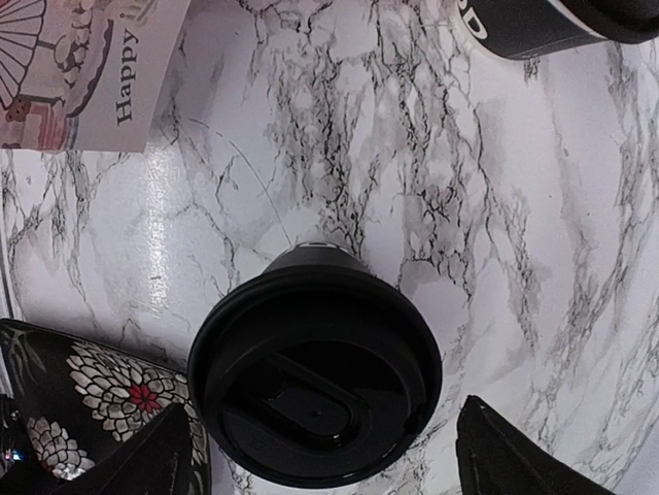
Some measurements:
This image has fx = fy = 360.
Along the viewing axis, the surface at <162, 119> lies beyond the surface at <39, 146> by 88 mm.
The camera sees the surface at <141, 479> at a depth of 62 mm.
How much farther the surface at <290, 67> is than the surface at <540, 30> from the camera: 71 mm.
